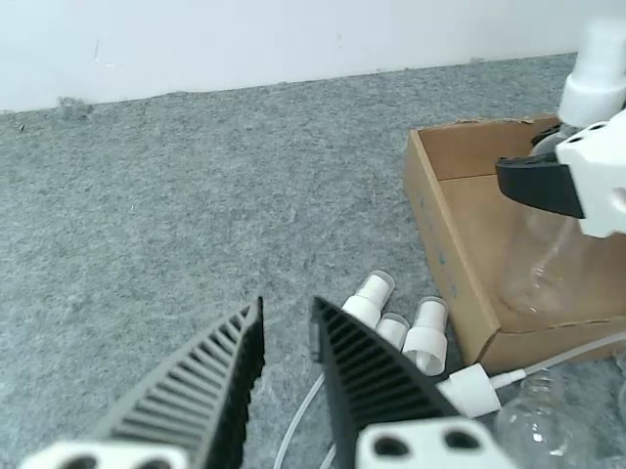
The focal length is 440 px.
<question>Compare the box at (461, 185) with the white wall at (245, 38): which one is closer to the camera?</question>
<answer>The box.</answer>
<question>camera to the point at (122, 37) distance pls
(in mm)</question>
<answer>~471 millimetres.</answer>
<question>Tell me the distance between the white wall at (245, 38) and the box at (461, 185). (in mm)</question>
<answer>~286 millimetres.</answer>
